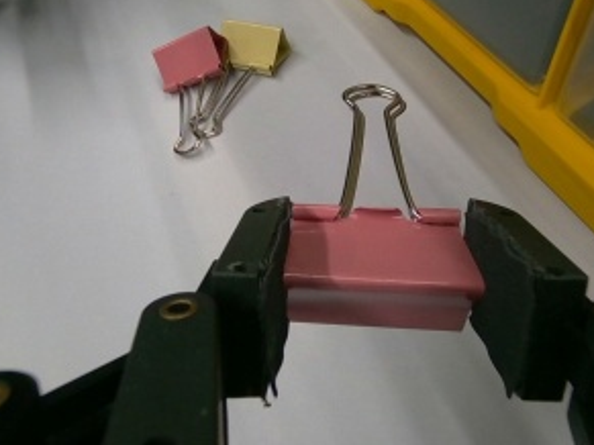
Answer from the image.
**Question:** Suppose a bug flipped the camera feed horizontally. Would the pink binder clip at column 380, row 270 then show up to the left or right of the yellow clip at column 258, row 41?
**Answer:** left

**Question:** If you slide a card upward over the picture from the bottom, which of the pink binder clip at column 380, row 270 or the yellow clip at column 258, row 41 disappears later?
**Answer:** the yellow clip

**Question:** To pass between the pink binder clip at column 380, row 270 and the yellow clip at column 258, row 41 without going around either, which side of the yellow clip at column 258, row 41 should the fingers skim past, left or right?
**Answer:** right

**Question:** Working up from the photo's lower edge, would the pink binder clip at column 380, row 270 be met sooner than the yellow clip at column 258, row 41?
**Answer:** yes

